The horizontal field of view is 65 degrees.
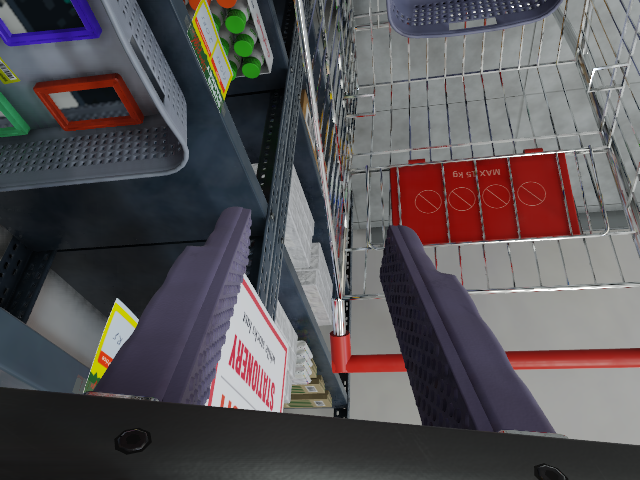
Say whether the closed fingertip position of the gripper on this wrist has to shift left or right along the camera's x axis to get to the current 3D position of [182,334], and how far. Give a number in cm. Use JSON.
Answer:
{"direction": "left", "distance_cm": 2.9}

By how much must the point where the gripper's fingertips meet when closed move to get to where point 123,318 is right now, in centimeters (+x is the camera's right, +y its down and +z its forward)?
(-15.0, 5.9, 18.1)

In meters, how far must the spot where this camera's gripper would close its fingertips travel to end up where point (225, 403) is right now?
0.416

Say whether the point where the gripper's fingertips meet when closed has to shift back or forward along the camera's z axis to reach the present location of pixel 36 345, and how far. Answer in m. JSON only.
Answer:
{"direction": "forward", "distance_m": 0.094}

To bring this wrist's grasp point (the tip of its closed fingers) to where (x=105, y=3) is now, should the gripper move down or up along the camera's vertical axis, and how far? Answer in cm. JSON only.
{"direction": "up", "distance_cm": 20.2}

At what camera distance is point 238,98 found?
1.094m

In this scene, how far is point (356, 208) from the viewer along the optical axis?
6.954 ft

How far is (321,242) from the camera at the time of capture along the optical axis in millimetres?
1518

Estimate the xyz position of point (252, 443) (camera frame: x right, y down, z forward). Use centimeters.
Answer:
(-0.9, 2.8, 7.0)

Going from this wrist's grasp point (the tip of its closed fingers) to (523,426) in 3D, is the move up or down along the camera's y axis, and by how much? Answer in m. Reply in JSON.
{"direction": "down", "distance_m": 0.034}

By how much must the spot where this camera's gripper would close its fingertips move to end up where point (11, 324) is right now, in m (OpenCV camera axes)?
(-0.173, 0.046, 0.076)

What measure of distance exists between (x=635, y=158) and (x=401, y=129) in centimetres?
85.4

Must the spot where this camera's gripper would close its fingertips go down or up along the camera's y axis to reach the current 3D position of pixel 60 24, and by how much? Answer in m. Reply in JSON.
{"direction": "up", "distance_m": 0.229}

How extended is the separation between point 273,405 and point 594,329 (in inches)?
58.02

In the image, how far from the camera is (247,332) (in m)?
0.654

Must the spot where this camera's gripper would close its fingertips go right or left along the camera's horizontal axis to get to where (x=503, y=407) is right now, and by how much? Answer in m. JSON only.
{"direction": "right", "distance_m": 0.038}

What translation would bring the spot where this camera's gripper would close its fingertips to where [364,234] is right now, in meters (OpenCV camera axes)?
(0.196, -0.026, 2.007)

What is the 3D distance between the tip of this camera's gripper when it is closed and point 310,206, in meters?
1.177

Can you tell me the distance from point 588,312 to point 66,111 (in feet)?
5.939

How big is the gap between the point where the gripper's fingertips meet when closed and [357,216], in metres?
1.964
